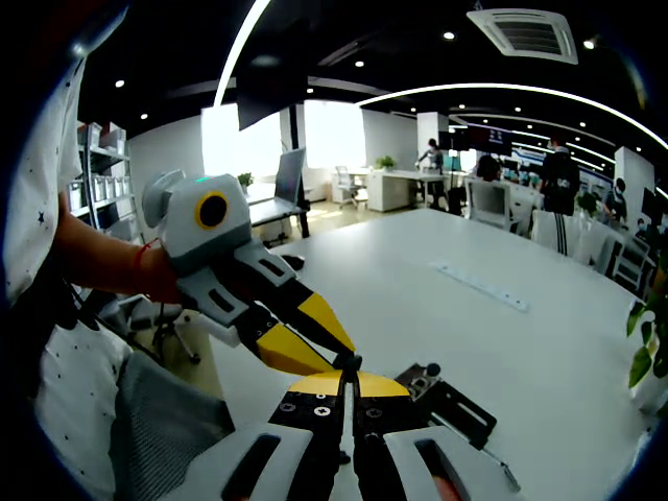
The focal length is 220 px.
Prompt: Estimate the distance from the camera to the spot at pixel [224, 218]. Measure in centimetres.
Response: 14.1 cm

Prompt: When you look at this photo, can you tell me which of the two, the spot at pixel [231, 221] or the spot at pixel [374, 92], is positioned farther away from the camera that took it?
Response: The spot at pixel [374, 92]

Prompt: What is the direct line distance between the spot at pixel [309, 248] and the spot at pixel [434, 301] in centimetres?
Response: 45.5 cm

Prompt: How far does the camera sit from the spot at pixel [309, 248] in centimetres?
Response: 75.4 cm

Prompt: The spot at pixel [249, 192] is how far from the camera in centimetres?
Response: 267.8 cm

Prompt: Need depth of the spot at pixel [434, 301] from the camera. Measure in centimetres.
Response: 46.2 cm

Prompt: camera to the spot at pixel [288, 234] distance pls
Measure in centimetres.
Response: 273.7 cm

